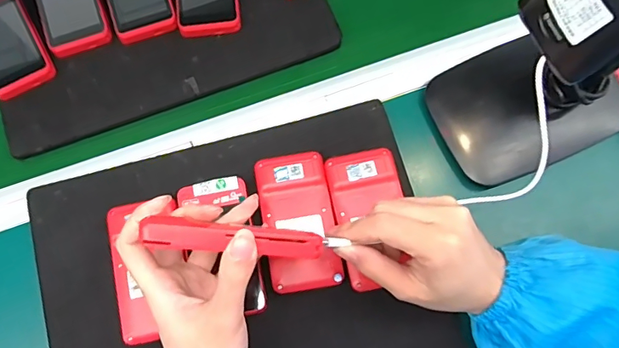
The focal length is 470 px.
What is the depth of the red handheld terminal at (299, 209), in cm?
41.6
